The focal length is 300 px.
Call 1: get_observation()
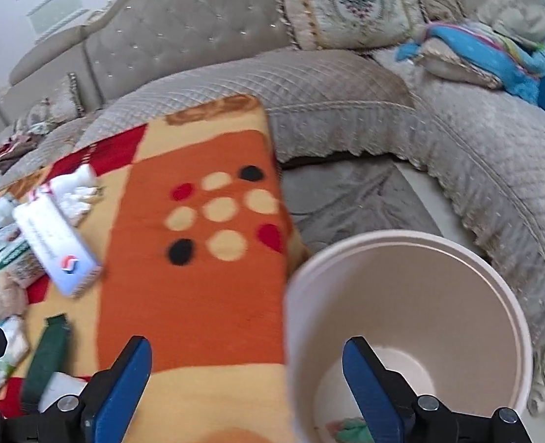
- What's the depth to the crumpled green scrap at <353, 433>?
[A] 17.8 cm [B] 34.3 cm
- [B] 34.3 cm
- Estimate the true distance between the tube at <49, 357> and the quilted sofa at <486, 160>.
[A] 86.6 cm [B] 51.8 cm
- [A] 86.6 cm
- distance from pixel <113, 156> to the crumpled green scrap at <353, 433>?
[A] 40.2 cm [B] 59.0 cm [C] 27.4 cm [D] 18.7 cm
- [B] 59.0 cm
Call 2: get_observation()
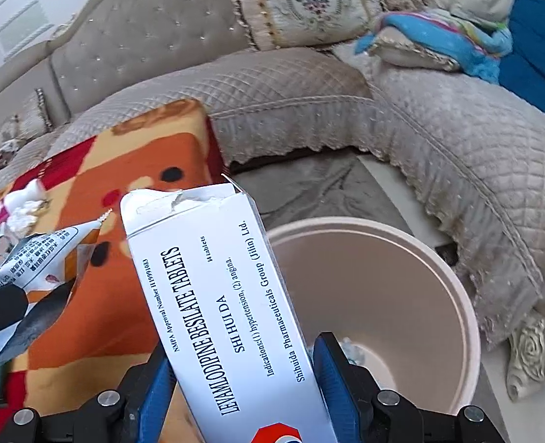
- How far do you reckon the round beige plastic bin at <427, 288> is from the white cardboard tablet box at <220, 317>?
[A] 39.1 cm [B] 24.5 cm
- [B] 24.5 cm
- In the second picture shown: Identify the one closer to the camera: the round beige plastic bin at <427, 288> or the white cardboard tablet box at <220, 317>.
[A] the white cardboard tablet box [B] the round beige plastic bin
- [A] the white cardboard tablet box
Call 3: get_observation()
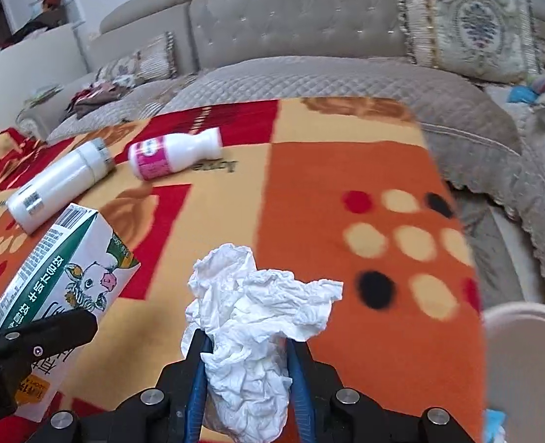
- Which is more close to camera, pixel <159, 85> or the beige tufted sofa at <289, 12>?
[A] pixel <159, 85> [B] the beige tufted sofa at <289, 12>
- [B] the beige tufted sofa at <289, 12>
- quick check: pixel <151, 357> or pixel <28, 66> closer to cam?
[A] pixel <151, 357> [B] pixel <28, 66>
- [A] pixel <151, 357>
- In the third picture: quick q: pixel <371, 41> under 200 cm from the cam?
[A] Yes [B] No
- [A] Yes
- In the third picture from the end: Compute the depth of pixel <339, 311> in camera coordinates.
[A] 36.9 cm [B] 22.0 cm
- [A] 36.9 cm
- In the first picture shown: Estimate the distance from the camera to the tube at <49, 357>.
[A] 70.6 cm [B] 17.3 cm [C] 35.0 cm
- [B] 17.3 cm
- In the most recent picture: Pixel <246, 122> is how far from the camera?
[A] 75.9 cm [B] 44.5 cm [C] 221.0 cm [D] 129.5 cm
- [B] 44.5 cm
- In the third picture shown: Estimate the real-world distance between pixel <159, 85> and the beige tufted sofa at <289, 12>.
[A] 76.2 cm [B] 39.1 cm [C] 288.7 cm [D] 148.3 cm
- [A] 76.2 cm
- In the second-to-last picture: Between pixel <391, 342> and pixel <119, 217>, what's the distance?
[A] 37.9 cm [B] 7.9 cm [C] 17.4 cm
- [A] 37.9 cm
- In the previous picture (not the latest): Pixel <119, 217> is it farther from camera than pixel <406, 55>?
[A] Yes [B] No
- [B] No
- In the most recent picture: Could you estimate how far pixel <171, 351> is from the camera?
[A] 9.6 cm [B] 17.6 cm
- [B] 17.6 cm
